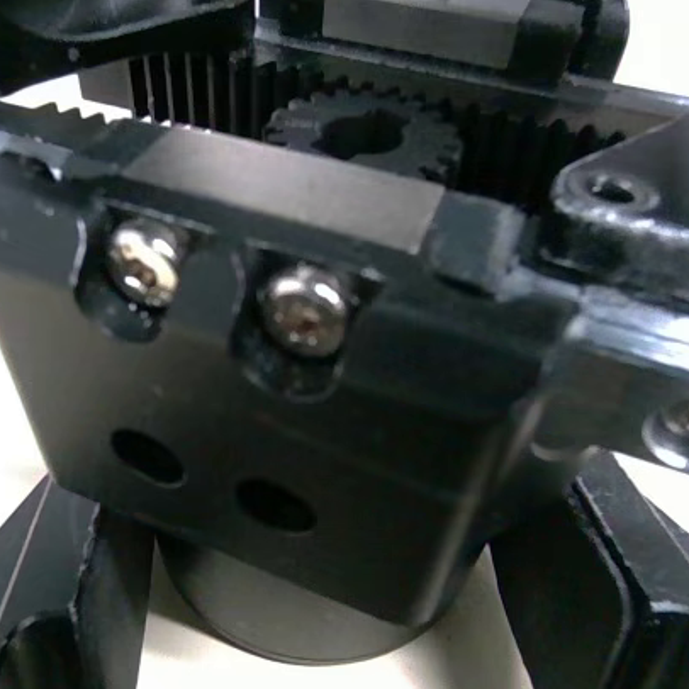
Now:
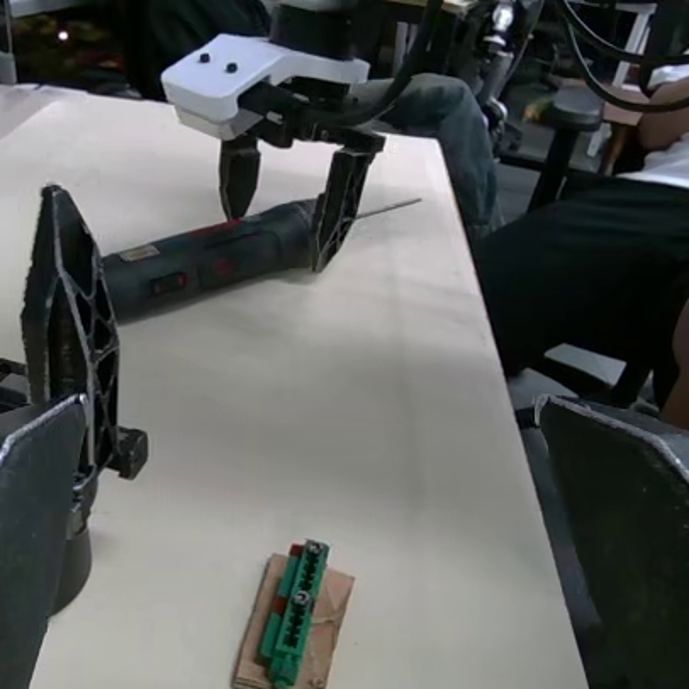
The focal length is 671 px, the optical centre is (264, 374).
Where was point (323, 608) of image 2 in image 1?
out of view
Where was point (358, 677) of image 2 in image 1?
out of view
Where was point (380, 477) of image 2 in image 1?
out of view
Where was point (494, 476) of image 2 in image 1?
out of view
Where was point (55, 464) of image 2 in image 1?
on the gripper
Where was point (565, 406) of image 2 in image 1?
on the gripper
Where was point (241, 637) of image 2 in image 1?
out of view
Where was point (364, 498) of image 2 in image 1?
out of view
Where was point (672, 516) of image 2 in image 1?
on the gripper
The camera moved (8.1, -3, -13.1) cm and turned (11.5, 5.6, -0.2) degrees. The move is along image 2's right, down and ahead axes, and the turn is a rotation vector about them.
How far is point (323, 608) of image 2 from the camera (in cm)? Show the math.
Match in image 1: out of view, so can't triangulate
Depth ≈ 22.5 cm
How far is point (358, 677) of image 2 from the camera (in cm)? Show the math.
Match in image 1: out of view, so can't triangulate
Depth ≈ 21.1 cm
